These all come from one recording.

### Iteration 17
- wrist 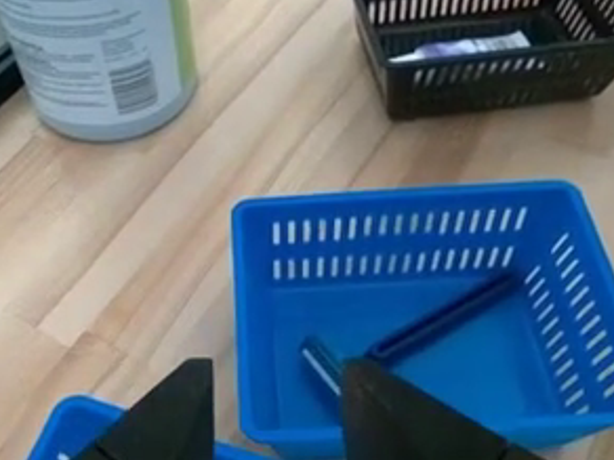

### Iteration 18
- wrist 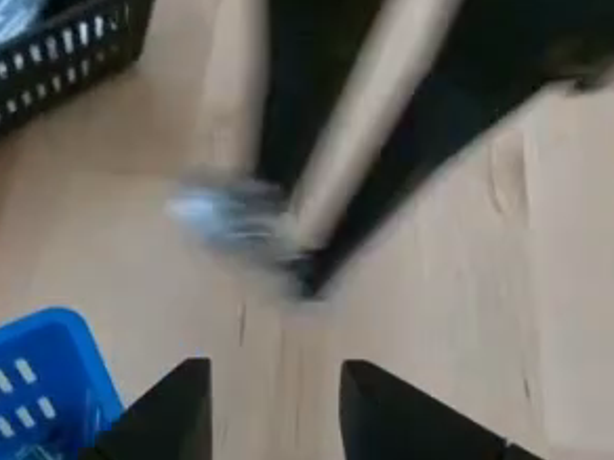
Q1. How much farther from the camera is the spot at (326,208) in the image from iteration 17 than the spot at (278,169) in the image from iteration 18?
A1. 16.5 cm

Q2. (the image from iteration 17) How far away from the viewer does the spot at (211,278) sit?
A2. 35.0 cm

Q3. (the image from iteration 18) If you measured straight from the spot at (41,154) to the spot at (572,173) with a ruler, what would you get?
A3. 22.1 cm

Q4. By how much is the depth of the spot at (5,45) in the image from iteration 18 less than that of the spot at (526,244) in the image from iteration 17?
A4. 10.9 cm

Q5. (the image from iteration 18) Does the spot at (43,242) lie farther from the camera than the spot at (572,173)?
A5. no

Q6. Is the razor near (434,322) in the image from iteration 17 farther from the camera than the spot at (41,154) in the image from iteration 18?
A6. yes

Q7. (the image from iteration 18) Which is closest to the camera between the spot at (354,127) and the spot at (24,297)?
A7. the spot at (24,297)

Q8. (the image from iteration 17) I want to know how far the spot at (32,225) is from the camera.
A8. 36.7 cm

